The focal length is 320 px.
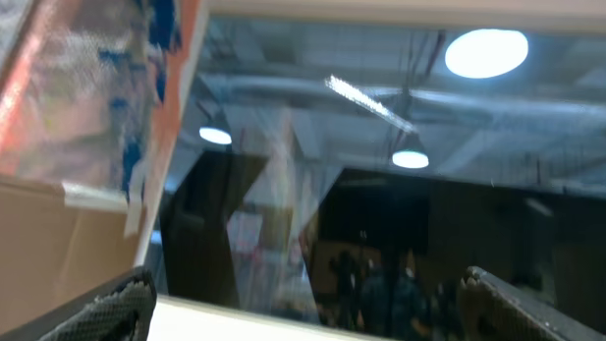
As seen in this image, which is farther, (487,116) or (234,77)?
(234,77)

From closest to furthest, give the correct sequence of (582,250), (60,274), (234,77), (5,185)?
(5,185) < (60,274) < (582,250) < (234,77)

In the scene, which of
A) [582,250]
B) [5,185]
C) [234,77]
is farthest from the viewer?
[234,77]

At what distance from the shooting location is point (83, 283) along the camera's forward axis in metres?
0.673

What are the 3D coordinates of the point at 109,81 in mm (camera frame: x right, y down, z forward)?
(-417, -193, 685)

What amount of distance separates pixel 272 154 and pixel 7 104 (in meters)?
0.553

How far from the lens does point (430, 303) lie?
761 millimetres

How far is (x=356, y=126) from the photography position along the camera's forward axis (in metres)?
0.889

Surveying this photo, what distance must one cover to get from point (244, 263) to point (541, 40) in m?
0.927

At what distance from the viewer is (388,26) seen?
85.6 cm

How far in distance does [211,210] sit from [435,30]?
0.770 meters

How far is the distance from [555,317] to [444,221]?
80.9cm

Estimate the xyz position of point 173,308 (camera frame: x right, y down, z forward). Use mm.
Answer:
(-328, 347, 802)

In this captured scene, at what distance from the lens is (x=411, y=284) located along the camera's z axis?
778 mm

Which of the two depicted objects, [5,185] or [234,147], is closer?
[5,185]

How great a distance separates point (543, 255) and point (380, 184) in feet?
1.376

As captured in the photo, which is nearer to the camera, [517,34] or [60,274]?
[60,274]

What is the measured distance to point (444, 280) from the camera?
0.770 metres

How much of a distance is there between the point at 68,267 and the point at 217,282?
0.331 meters

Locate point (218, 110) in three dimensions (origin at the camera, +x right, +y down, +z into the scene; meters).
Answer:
(-0.250, -0.177, 0.946)

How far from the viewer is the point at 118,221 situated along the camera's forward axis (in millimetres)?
753

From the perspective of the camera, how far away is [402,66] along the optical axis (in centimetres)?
86.7

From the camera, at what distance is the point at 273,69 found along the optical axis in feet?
3.167
